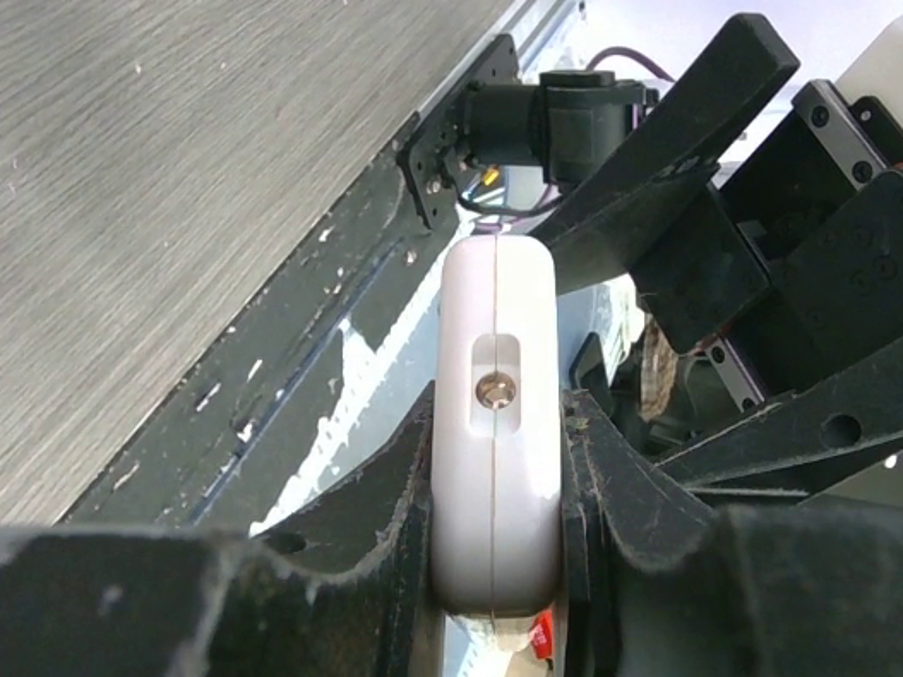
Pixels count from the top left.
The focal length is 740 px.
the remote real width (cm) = 1.6
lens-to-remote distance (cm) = 9.9
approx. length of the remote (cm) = 4.9
